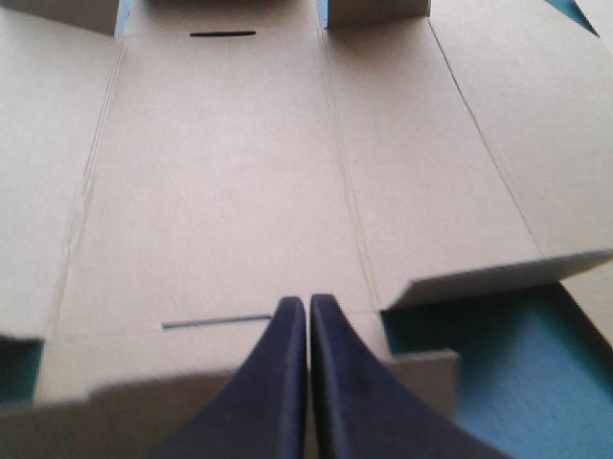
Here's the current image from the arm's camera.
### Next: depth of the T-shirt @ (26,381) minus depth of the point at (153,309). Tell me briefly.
I don't see the T-shirt anywhere in the frame.

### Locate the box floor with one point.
(219,171)

